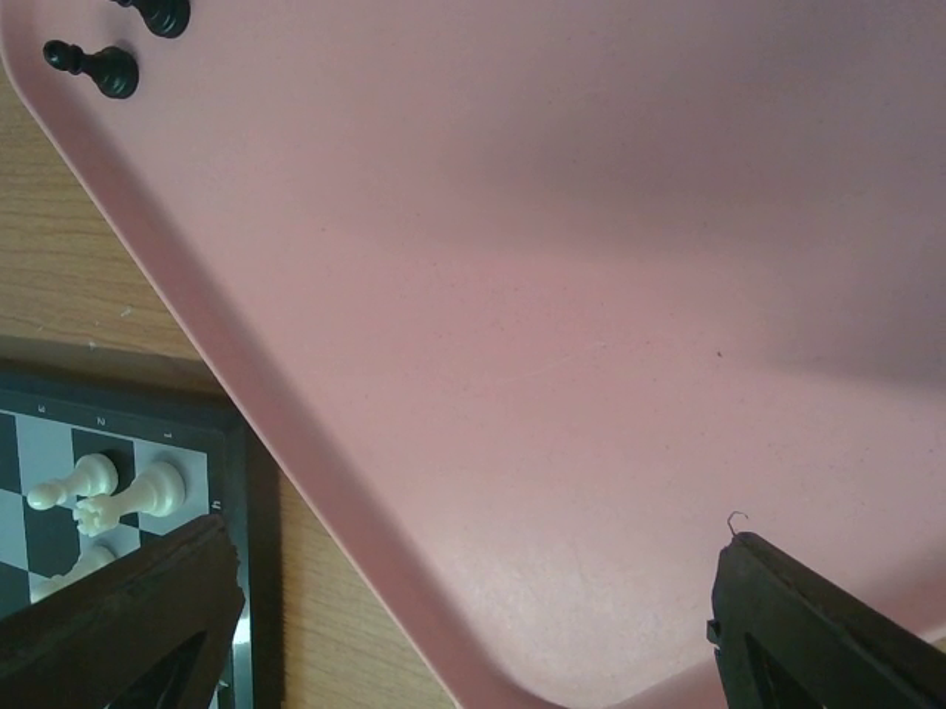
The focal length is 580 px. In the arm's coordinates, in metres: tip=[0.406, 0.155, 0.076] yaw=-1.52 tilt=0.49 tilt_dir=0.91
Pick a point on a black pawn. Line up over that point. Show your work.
Black pawn: pixel (92, 67)
Going straight down, the gripper lands at: (568, 454)
Offset right in the image ≈ -0.150 m
Offset up in the image ≈ 0.111 m
Image right, in the arm's axes = (cos(yaw), sin(yaw)) = (cos(-1.52), sin(-1.52)) = (0.051, -0.999)
Image up, in the arm's axes = (-sin(yaw), cos(yaw)) = (0.999, 0.051)
Move = offset right * image right + offset up * image up = -0.150 * (0.051, -0.999) + 0.111 * (0.999, 0.051) = (0.103, 0.156) m
Target = tip + move = (0.406, 0.155) + (0.103, 0.156) = (0.509, 0.311) m
Distance to move = sqrt(0.103^2 + 0.156^2) = 0.187 m
Lined up to begin with (within 0.02 m)? 0.187 >= 0.02, so no
